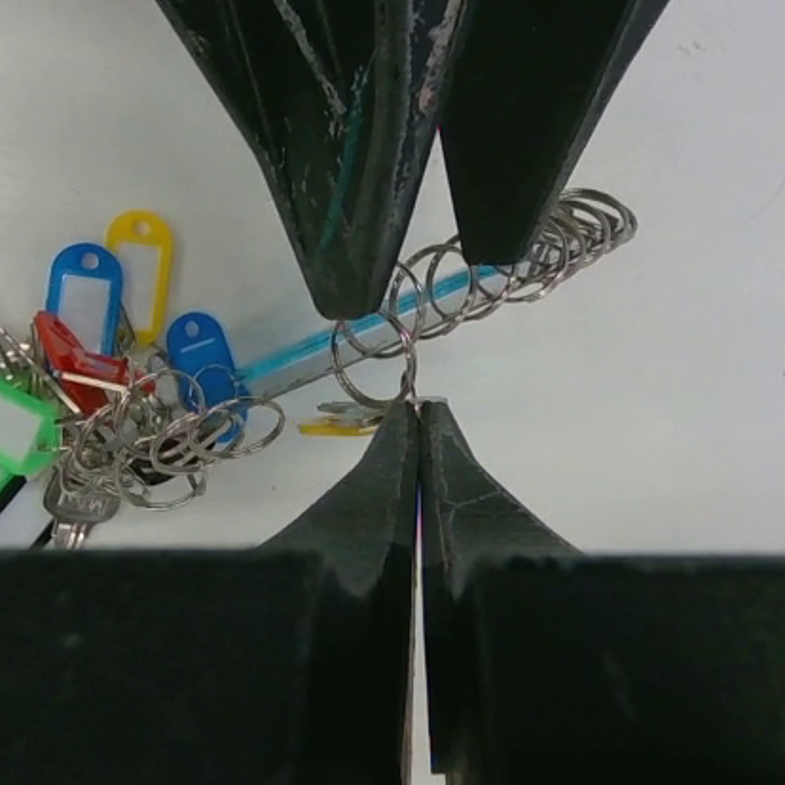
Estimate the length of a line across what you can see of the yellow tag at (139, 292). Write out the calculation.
Actual size ≈ 4.6 cm
Endpoints: (139, 211), (139, 342)
Size in pixels = 342 - 211 = 131 px
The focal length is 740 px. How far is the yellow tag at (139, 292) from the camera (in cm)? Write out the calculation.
Depth = focal length · actual size / size in pixels = 740 · 4.6 / 131 = 26.0 cm
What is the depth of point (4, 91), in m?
0.24
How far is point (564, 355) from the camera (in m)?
0.37
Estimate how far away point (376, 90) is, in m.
0.09
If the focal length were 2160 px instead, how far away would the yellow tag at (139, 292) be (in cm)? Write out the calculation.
Depth = focal length · actual size / size in pixels = 2160 · 4.6 / 131 = 75.8 cm
